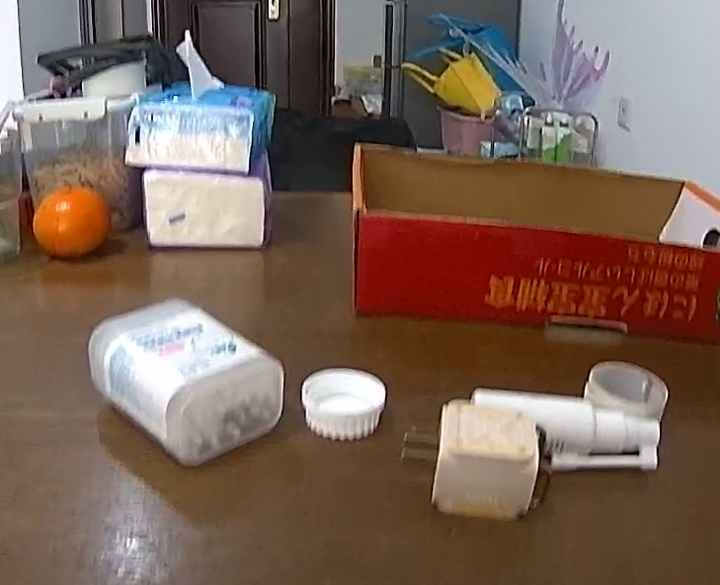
Point (77, 335) appears at a camera distance of 17.4 in.
Measured in 3D, the distance from point (219, 133) to point (304, 250) is 4.6 in.
The vector from point (429, 97) to point (626, 80) has a length of 47.1 in.
